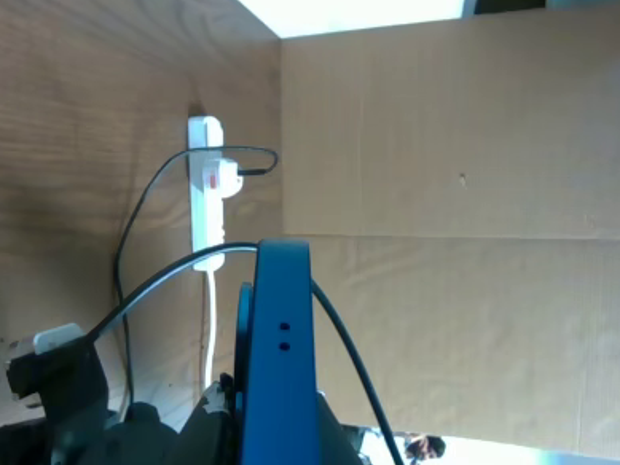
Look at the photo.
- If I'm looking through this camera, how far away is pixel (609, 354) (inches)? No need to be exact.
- ~37 in
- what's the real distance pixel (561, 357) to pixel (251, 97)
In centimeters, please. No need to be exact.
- ~73 cm
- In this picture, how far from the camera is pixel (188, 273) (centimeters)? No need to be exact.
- ~68 cm
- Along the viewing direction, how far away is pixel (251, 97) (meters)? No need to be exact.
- ~0.91 m
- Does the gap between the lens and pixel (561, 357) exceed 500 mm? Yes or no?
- yes
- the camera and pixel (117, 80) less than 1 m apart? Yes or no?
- yes
